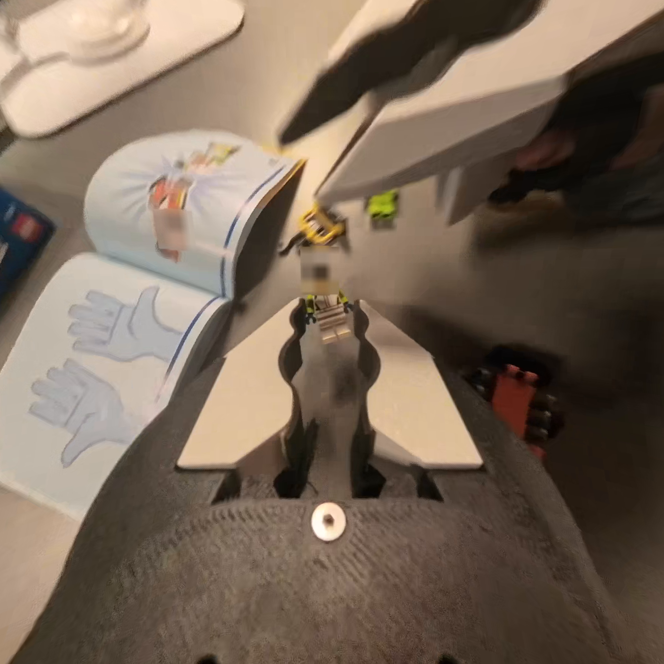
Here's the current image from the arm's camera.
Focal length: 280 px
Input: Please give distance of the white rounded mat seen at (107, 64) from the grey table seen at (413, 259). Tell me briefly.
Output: Around 32.8 centimetres.
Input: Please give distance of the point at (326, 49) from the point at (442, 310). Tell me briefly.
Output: Around 25.9 centimetres.
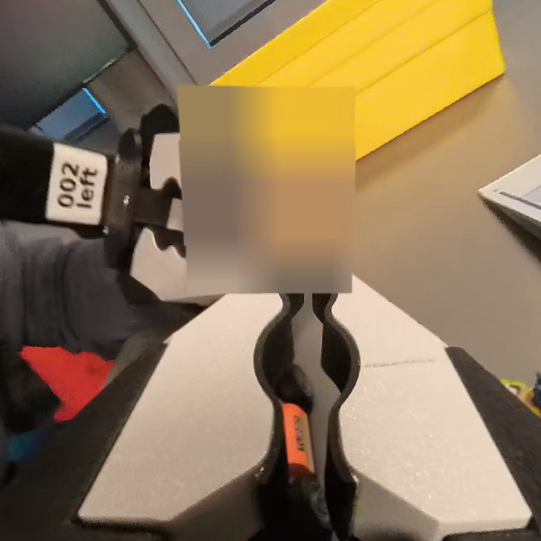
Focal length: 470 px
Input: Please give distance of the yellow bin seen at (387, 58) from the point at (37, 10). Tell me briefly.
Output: Around 141.6 centimetres.
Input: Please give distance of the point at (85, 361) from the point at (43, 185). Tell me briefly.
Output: Around 188.1 centimetres.
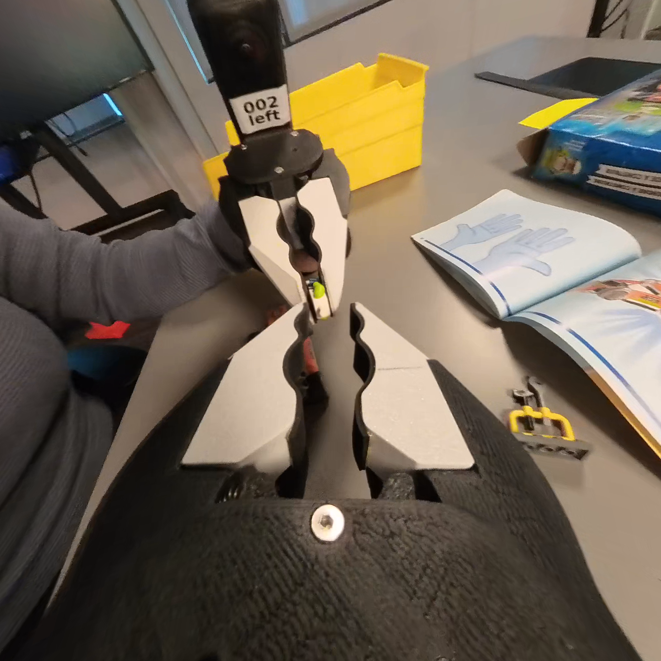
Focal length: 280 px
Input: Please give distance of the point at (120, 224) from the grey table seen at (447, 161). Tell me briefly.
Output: Around 190.3 centimetres.
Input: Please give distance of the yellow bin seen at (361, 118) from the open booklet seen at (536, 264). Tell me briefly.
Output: Around 26.4 centimetres.
